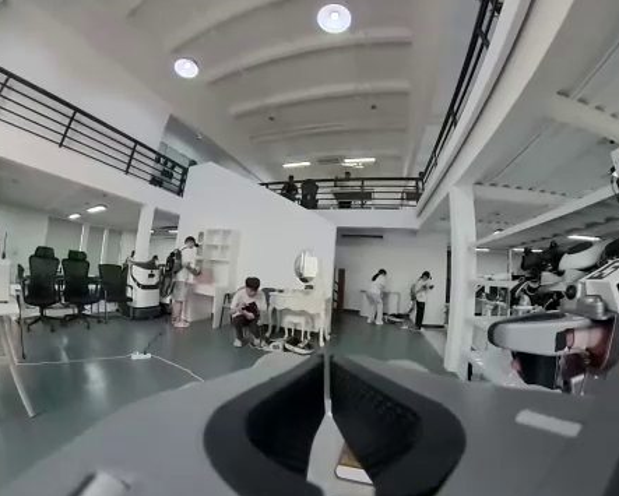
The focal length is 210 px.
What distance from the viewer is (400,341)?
3.575 m

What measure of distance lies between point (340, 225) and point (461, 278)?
3.322 meters

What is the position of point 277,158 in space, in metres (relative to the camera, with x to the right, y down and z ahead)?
(-1.485, -4.053, 9.159)

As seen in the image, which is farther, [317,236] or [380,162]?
[380,162]

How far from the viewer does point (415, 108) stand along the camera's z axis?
5.020m

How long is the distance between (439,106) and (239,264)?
619.8 cm

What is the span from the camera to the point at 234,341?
3135 millimetres

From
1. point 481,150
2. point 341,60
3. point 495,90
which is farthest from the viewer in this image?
point 341,60

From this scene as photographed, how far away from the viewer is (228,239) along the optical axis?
4252 mm

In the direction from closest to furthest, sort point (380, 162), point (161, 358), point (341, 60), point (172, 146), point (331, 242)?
point (161, 358) → point (331, 242) → point (341, 60) → point (172, 146) → point (380, 162)

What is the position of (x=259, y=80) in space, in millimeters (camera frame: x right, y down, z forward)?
(-1530, -4871, 5175)

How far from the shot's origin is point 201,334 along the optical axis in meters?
3.246

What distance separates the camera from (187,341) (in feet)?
9.280

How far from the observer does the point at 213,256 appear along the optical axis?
429.5cm

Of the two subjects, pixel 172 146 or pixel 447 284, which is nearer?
pixel 447 284

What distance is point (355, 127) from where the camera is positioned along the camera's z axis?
6731 mm

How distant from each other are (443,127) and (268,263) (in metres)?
4.082

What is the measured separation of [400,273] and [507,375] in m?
4.210

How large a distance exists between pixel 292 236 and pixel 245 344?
2.117m

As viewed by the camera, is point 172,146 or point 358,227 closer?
point 358,227

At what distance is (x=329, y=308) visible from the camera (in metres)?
3.525

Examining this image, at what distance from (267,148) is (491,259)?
9.307 m

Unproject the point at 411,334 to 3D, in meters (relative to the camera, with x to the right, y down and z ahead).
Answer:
(2.170, 1.869, 4.016)
